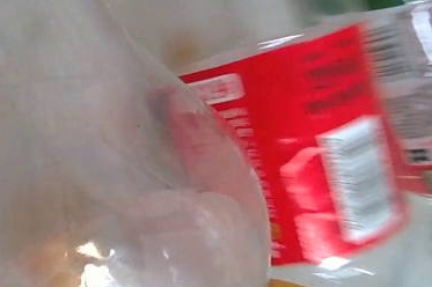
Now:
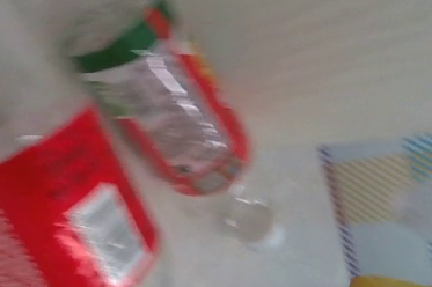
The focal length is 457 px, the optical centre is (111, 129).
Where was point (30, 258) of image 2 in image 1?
[263, 176]
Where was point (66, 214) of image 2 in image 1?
[319, 134]
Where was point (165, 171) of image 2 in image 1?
[396, 155]
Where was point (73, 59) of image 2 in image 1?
[313, 2]
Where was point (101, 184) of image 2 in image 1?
[364, 116]
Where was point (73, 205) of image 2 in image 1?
[329, 126]
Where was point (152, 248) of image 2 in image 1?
[402, 211]
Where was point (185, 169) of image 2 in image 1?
[425, 156]
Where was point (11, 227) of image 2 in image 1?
[250, 132]
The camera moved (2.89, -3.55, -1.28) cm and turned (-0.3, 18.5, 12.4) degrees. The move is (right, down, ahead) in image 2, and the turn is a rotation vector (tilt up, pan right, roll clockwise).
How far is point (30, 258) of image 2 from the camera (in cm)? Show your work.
In image 1: (263, 176)
Lens distortion: small
With the camera's turn undone = (263, 176) rotated by (0.3, -18.5, -12.4) degrees = (117, 155)
Disparity in y = 155 - 258 = -103 px
Pixels from centre = 155 - 129 = 26 px
Depth = (focal length * move down - pixels from centre * move ahead) / disparity = (457 * (-3.55) - 26 * (-1.28)) / (-103) = (-1622.35 - (-33.28)) / (-103) = -1589.07 / (-103) = 15.4 cm
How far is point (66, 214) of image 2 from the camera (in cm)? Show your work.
In image 1: (319, 134)
Lens distortion: small
With the camera's turn undone = (319, 134) rotated by (0.3, -18.5, -12.4) degrees = (156, 105)
Disparity in y = 105 - 214 = -109 px
Pixels from centre = 105 - 129 = -24 px
Depth = (focal length * move down - pixels from centre * move ahead) / disparity = (457 * (-3.55) - (-24) * (-1.28)) / (-109) = (-1622.35 - 30.72) / (-109) = -1653.07 / (-109) = 15.2 cm
